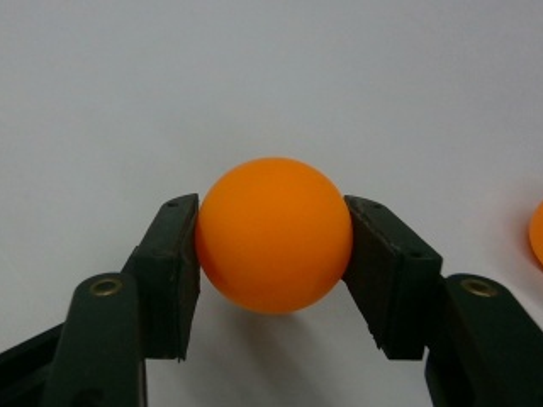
Prompt: Depth order question: does the spot at (14, 248) come after the spot at (326, 258) going away from the camera?
Response: yes

Prompt: i need the depth for the spot at (489, 119)
Use cm. No need to be exact. Use a full sentence.
Response: The spot at (489, 119) lies at roughly 20 centimeters from the camera.

Prompt: How far does the camera sit from the spot at (253, 75), in cm? No need to be exact. Use a full sentence.
Response: By my estimate, the spot at (253, 75) is 19 centimeters from the camera.

Prompt: Is the spot at (297, 211) nearer than 3 centimeters to the camera or not?
Response: no

Prompt: Compute the depth of the spot at (302, 336) in camera coordinates. Use cm. No need to be exact. Use a full sentence.
Response: The camera's distance to the spot at (302, 336) comes out to 13 centimeters.

